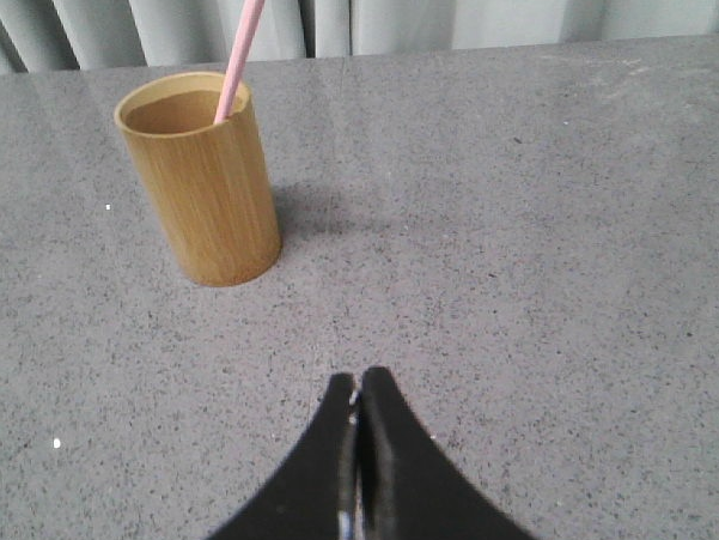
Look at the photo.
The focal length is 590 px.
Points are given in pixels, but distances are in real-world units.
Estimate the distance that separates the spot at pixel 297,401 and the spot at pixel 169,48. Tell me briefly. Estimated: 504 mm.
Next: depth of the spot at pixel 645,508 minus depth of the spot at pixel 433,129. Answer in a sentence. I'd say -256 mm.
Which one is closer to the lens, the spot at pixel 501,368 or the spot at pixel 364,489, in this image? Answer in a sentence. The spot at pixel 364,489 is the nearer one.
